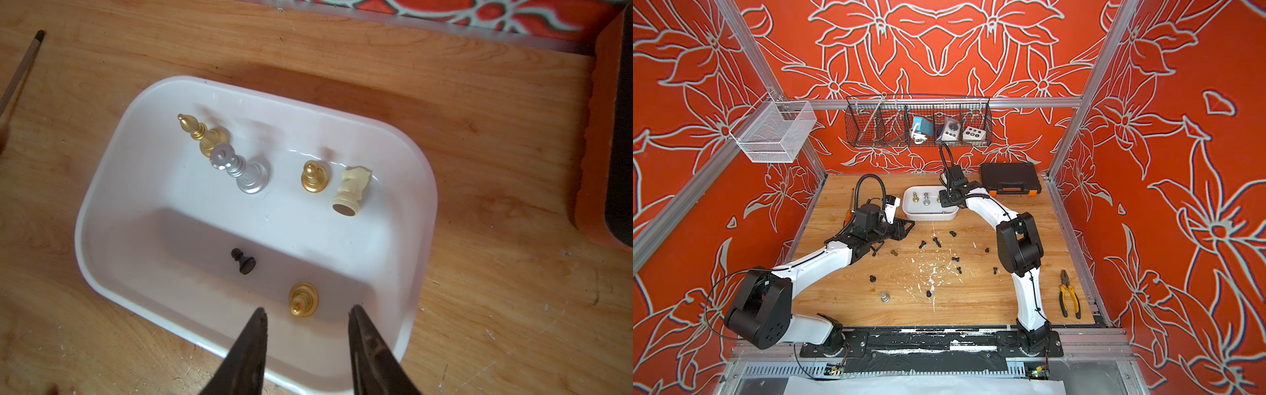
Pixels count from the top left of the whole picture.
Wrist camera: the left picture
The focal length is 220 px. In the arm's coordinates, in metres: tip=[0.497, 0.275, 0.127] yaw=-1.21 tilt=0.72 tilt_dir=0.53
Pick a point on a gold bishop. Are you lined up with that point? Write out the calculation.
Gold bishop: at (201, 133)
Spot straight below the gripper: (327, 284)
Error right in the picture ≈ -0.112 m
Error up in the picture ≈ 0.125 m
Picture right, in the arm's axes = (cos(yaw), sin(yaw)) = (cos(-1.21), sin(-1.21)) = (0.353, -0.936)
Picture up, in the arm's axes = (-sin(yaw), cos(yaw)) = (0.936, 0.353)
Move = error right × picture right + error up × picture up = -0.112 × (0.353, -0.936) + 0.125 × (0.936, 0.353) = (0.077, 0.149) m
Goal = tip + move = (0.497, 0.275) + (0.077, 0.149) = (0.574, 0.424) m
Distance to move = √(0.077² + 0.149²) = 0.168 m
Lined up (within 0.02 m)? 0.168 ≥ 0.02, so no
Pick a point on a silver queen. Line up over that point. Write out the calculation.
Silver queen: at (240, 169)
Spot straight below the gripper: (327, 284)
Error right in the picture ≈ -0.066 m
Error up in the picture ≈ 0.086 m
Picture right, in the arm's axes = (cos(yaw), sin(yaw)) = (cos(-1.21), sin(-1.21)) = (0.353, -0.936)
Picture up, in the arm's axes = (-sin(yaw), cos(yaw)) = (0.936, 0.353)
Move = error right × picture right + error up × picture up = -0.066 × (0.353, -0.936) + 0.086 × (0.936, 0.353) = (0.057, 0.092) m
Goal = tip + move = (0.497, 0.275) + (0.057, 0.092) = (0.554, 0.367) m
Distance to move = √(0.057² + 0.092²) = 0.108 m
Lined up before the move (within 0.02 m)? 0.108 ≥ 0.02, so no
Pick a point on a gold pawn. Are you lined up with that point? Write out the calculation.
Gold pawn: at (313, 178)
Spot straight below the gripper: (327, 284)
Error right in the picture ≈ -0.010 m
Error up in the picture ≈ 0.086 m
Picture right, in the arm's axes = (cos(yaw), sin(yaw)) = (cos(-1.21), sin(-1.21)) = (0.353, -0.936)
Picture up, in the arm's axes = (-sin(yaw), cos(yaw)) = (0.936, 0.353)
Move = error right × picture right + error up × picture up = -0.010 × (0.353, -0.936) + 0.086 × (0.936, 0.353) = (0.077, 0.040) m
Goal = tip + move = (0.497, 0.275) + (0.077, 0.040) = (0.574, 0.315) m
Distance to move = √(0.077² + 0.040²) = 0.087 m
Lined up (within 0.02 m)? 0.087 ≥ 0.02, so no
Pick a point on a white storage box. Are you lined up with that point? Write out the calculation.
White storage box: at (102, 191)
Spot straight below the gripper: (327, 284)
Error right in the picture ≈ -0.176 m
Error up in the picture ≈ 0.068 m
Picture right, in the arm's axes = (cos(yaw), sin(yaw)) = (cos(-1.21), sin(-1.21)) = (0.353, -0.936)
Picture up, in the arm's axes = (-sin(yaw), cos(yaw)) = (0.936, 0.353)
Move = error right × picture right + error up × picture up = -0.176 × (0.353, -0.936) + 0.068 × (0.936, 0.353) = (0.002, 0.189) m
Goal = tip + move = (0.497, 0.275) + (0.002, 0.189) = (0.499, 0.464) m
Distance to move = √(0.002² + 0.189²) = 0.189 m
Lined up (within 0.02 m)? 0.189 ≥ 0.02, so no
